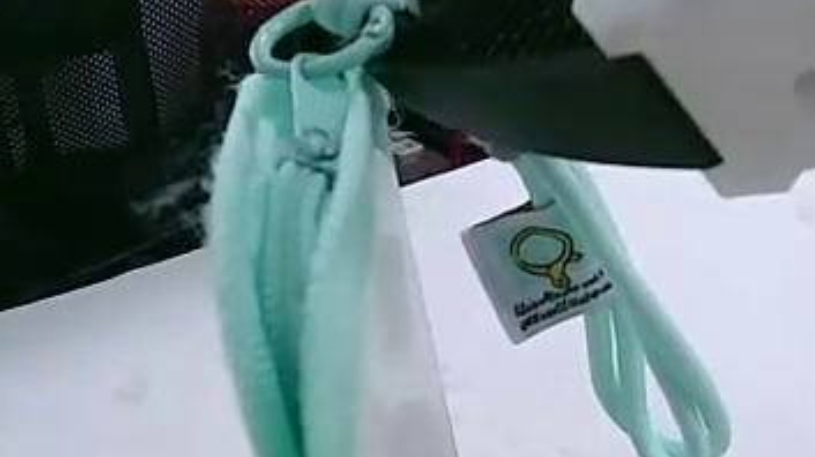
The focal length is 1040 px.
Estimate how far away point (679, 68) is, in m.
0.128
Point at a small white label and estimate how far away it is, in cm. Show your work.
Location: (543, 280)
Edges: (512, 210), (564, 318)
Apparent span = √((564 − 512)² + (318 − 210)²) = 120 px
Real span ≈ 2.4 cm
Depth = focal length × real span ÷ apparent span = 1040 × 2.4 ÷ 120 = 20.8 cm
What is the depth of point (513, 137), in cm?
17.1
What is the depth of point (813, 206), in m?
0.554
